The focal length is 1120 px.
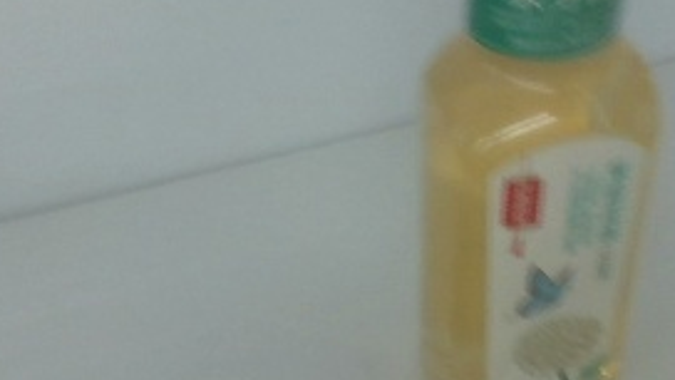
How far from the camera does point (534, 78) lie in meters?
0.300

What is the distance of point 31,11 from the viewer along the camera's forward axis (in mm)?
441

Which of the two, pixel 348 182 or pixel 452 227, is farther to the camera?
pixel 348 182

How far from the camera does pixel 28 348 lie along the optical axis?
434 mm

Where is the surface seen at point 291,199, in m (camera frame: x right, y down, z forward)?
(-0.020, 0.004, 0.497)

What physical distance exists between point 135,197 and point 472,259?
0.220 m

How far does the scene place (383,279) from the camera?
0.452 meters

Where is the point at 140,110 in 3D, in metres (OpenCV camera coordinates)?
(-0.086, -0.034, 0.485)

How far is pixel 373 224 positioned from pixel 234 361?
94 millimetres

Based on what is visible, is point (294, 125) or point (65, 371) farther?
point (294, 125)

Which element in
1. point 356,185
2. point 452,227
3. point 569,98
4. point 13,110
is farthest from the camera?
point 356,185

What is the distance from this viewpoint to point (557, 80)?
11.77 inches

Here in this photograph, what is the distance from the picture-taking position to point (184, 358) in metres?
0.423

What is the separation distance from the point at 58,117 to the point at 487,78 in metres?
0.233

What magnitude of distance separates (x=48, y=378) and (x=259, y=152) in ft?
0.499

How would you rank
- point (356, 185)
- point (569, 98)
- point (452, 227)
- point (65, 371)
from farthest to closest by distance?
point (356, 185) → point (65, 371) → point (452, 227) → point (569, 98)

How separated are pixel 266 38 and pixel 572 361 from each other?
7.99 inches

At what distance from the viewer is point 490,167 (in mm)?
307

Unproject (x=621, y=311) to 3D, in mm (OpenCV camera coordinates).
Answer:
(89, 38, 352)

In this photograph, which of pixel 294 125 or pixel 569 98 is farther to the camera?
pixel 294 125

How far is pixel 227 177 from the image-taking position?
51.1 centimetres

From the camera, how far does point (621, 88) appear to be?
0.305 m

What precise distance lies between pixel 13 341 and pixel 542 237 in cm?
22.4
